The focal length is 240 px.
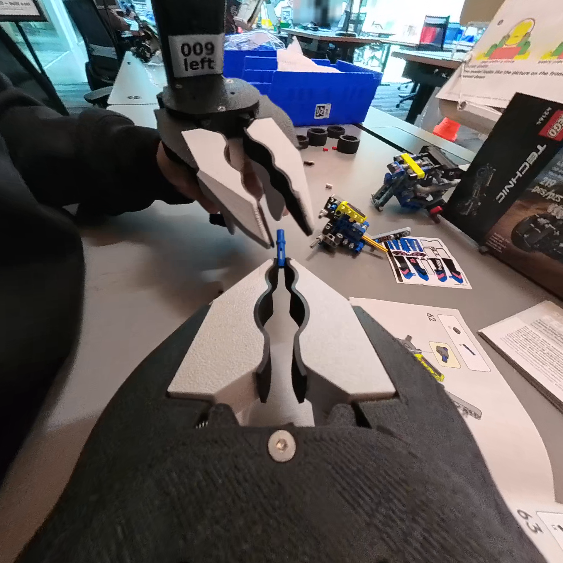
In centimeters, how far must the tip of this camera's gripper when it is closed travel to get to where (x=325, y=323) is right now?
7.5

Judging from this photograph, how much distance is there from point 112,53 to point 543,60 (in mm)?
3426

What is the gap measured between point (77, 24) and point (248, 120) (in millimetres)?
3527

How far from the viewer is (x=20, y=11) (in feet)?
3.851

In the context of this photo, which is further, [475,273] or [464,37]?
[464,37]

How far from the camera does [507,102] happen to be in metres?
0.316

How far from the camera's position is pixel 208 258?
0.827 feet

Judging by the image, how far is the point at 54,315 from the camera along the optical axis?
17.1cm

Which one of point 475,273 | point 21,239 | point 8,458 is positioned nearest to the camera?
point 8,458

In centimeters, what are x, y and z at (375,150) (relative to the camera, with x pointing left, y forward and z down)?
(-19.7, 49.7, -27.5)

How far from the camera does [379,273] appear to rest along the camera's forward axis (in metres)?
0.254

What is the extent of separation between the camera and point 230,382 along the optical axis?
66 millimetres

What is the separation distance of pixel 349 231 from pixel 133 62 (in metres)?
1.454

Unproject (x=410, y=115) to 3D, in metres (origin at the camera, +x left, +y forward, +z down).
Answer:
(-1.153, 2.113, -1.481)

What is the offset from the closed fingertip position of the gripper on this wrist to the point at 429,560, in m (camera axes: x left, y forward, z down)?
(-0.023, -0.116, 0.058)

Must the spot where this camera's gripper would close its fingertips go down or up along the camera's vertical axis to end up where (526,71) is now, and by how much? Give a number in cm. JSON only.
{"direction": "up", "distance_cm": 25.7}

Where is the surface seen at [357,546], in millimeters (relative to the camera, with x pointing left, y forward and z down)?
(-12, 38, 43)

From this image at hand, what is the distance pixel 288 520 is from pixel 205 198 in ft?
0.714

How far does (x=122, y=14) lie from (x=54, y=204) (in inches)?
144.95

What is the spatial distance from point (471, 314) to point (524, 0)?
44.7cm

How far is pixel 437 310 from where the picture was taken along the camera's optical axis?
223mm

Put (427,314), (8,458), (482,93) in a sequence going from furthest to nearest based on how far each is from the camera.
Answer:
(482,93) > (427,314) > (8,458)

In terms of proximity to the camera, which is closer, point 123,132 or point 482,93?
point 123,132

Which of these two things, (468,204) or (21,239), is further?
(468,204)

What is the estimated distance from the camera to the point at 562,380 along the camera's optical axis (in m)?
0.179

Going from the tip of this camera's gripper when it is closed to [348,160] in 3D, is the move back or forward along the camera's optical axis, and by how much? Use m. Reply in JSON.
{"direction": "forward", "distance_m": 0.304}

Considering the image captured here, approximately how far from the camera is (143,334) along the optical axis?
7.46 inches
